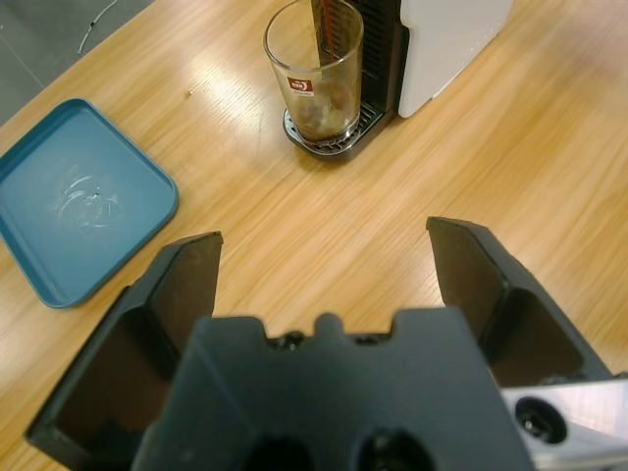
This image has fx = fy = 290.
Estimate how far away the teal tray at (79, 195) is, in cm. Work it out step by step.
Actual span ≈ 17.1 cm
Edges: (14, 257), (131, 143)
Span in the image = √((131 − 14)² + (257 − 143)²) = 163 px
Distance from the camera = focal length × actual span / span in the image = 290 × 17.1 / 163 = 30.4 cm
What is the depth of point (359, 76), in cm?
22.3
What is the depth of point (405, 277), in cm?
25.3
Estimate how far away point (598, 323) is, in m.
0.224
